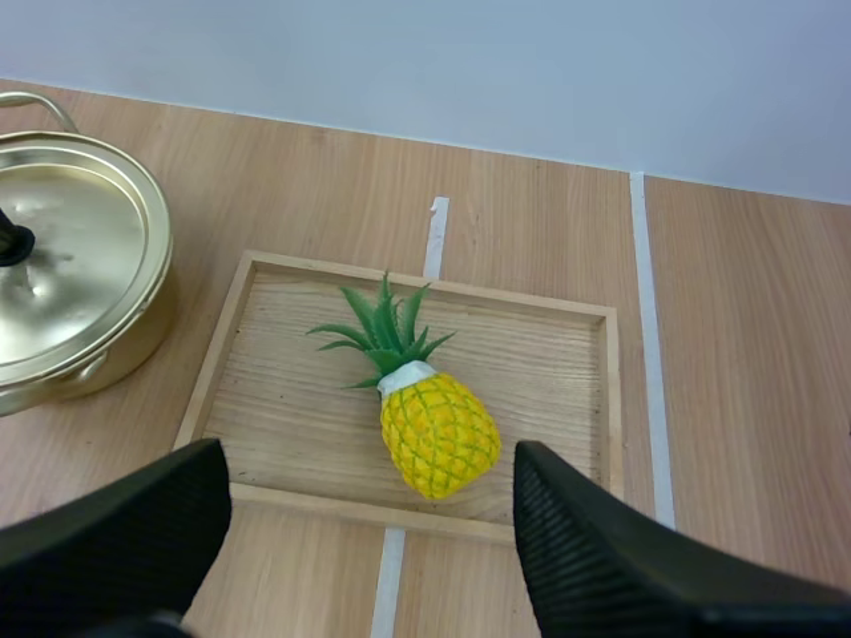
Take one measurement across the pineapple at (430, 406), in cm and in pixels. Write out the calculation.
Real span ~ 12.3 cm
Opposite edges: (356, 291), (476, 476)
Span in pixels = sqrt((476 - 356)**2 + (476 - 291)**2) = 221 px
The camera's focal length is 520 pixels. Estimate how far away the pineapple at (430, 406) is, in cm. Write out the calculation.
Depth = focal length * real span / span in pixels = 520 * 12.3 / 221 = 28.9 cm
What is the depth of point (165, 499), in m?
0.09
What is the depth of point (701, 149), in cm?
41.3
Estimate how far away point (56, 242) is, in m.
0.29
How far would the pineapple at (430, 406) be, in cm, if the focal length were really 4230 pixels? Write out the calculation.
Depth = focal length * real span / span in pixels = 4230 * 12.3 / 221 = 235.4 cm
